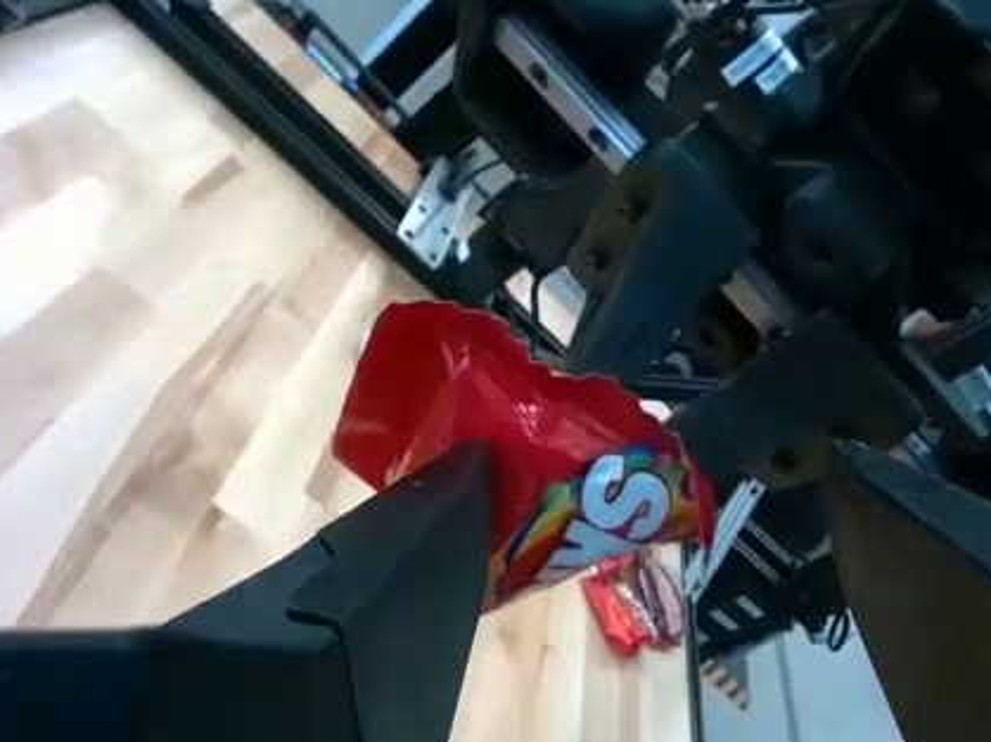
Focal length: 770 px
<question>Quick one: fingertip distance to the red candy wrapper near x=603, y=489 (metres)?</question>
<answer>0.010m.</answer>
